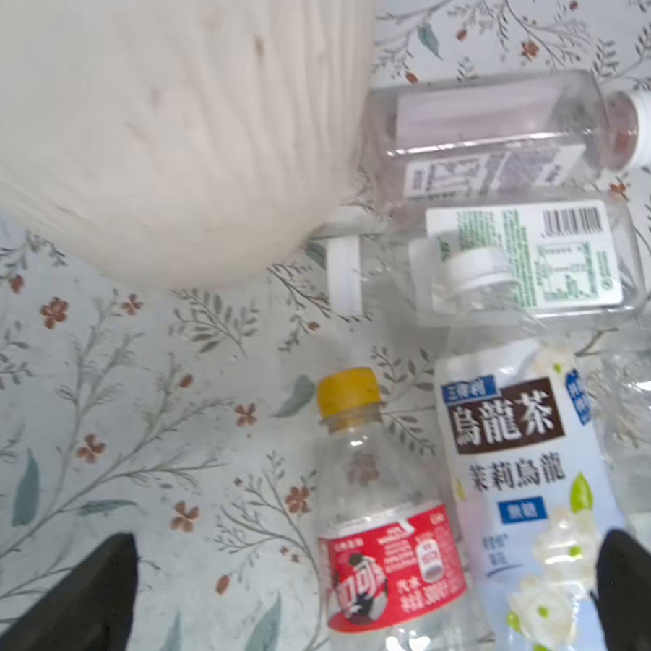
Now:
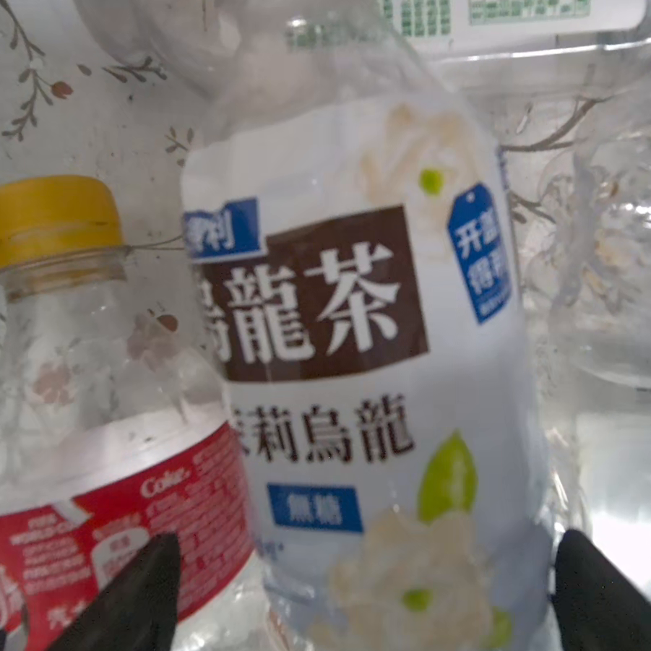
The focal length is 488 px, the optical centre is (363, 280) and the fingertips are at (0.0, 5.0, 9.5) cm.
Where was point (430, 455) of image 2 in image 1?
[572, 481]
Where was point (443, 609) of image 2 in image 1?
[586, 558]
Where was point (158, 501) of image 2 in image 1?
[438, 527]
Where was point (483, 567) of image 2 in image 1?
[598, 540]
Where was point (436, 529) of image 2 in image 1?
[579, 516]
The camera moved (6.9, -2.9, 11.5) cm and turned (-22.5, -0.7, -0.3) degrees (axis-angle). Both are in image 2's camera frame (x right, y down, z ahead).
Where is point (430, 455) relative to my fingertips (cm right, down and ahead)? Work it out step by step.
Same point in image 1: (572, 481)
Lens distortion: small, but non-square pixels can throw off triangulation
Depth ≈ 7.4 cm
Right of the camera ≈ 1.0 cm
Down from the camera ≈ 2.5 cm
Offset = (right, down, depth) − fingertips = (1.0, 2.5, 7.4) − (0.0, 5.0, 9.5) = (1.0, -2.5, -2.1) cm
Would the fingertips close on that exact spot? no
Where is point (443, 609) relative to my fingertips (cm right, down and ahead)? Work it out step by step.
Same point in image 1: (586, 558)
Lens distortion: small
Corrected for the turn = (586, 558) rotated by (22.5, 0.7, 0.3) degrees = (564, 343)
Shift in y = 343 − 609 = -266 px
Pixels from centre = 343 − 280 = 63 px
Depth = (focal length × move down − pixels from centre × move ahead) ÷ shift = (488 × (-2.9) − 63 × 11.5) ÷ (-266) = (-1415.2 − 724.5) ÷ (-266) = -2139.7 ÷ (-266) = 8.0 cm
Right of the camera ≈ 1.3 cm
Down from the camera ≈ 5.1 cm
Offset = (right, down, depth) − fingertips = (1.3, 5.1, 8.0) − (0.0, 5.0, 9.5) = (1.3, 0.1, -1.5) cm
Would the fingertips close on that exact spot? yes
